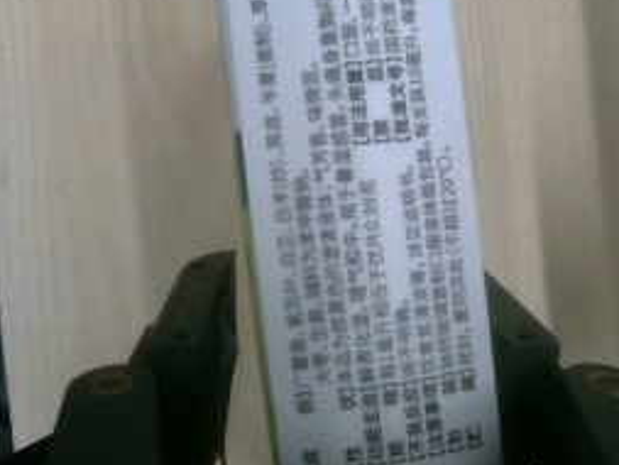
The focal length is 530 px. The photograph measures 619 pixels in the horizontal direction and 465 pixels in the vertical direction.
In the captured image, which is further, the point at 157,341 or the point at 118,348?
the point at 118,348

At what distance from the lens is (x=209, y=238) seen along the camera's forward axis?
0.509 feet

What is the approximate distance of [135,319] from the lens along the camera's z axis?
152mm

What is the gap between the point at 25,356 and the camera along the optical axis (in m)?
0.15

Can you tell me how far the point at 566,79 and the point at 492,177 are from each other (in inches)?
1.45

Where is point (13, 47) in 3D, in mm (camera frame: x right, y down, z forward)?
(-85, -53, 149)

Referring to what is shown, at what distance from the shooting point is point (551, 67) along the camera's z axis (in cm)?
16.6

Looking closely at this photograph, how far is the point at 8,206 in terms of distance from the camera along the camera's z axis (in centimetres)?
14.8

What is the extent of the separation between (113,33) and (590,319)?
16.7 centimetres

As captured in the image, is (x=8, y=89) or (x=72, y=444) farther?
(x=8, y=89)

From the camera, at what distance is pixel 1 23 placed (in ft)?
0.49

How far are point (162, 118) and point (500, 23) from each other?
0.10 m

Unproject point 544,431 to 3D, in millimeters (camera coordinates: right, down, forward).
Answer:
(31, 27, 71)

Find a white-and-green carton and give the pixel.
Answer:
(353,243)

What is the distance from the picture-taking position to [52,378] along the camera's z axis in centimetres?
14.9

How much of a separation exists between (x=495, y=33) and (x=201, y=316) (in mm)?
132

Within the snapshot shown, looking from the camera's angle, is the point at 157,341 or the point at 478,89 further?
the point at 478,89

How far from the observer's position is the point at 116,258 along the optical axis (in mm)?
152
